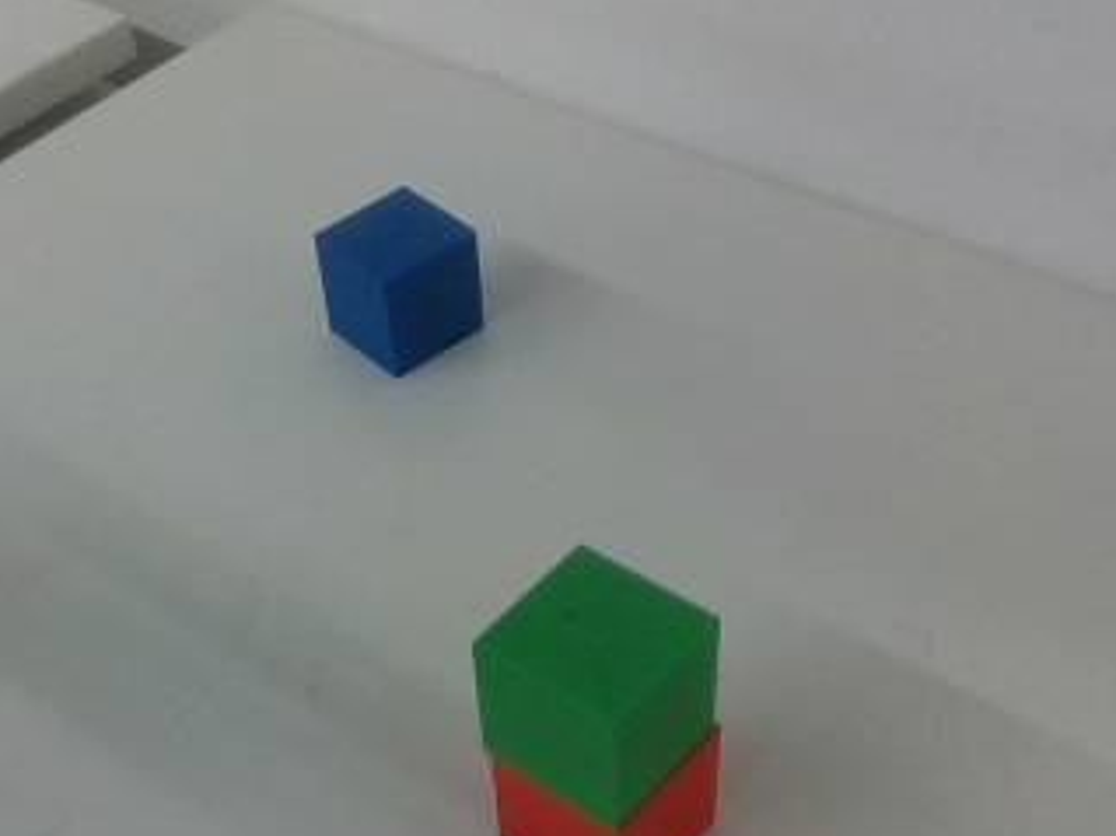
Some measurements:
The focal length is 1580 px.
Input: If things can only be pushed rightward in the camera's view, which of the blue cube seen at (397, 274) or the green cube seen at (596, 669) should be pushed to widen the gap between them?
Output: the green cube
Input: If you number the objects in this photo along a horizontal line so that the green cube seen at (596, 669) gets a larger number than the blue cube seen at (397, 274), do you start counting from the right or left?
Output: left
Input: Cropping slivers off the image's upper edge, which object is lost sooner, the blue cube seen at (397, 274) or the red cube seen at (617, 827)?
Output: the blue cube
